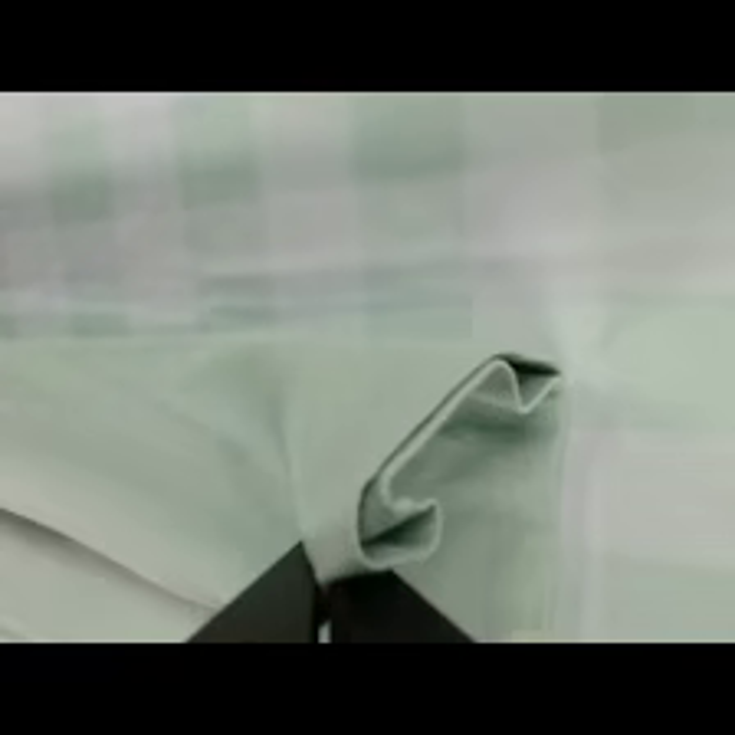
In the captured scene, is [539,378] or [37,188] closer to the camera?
[539,378]

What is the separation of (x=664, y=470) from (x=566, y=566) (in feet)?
0.148

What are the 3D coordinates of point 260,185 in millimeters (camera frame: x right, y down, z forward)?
(-21, -80, 269)

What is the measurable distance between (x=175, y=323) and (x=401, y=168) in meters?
0.121

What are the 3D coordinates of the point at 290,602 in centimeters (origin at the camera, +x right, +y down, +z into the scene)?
(-0.6, 3.8, 14.7)

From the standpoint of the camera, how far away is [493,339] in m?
0.240

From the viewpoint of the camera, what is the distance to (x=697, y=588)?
22.4cm

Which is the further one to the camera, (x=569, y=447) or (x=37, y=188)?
(x=37, y=188)

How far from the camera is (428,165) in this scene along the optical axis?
23.3 cm

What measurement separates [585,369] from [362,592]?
0.376 feet

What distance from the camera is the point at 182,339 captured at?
31.3 cm

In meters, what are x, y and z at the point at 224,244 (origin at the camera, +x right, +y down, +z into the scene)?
(-0.036, -0.062, 0.286)

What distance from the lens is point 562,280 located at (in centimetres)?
22.4

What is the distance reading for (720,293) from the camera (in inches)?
7.91

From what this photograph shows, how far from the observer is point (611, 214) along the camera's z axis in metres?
0.208

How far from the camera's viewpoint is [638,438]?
0.223 m

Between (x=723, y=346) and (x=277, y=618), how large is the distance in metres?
0.145

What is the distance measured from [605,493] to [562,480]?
0.013 meters

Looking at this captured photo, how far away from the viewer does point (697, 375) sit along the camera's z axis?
210 mm
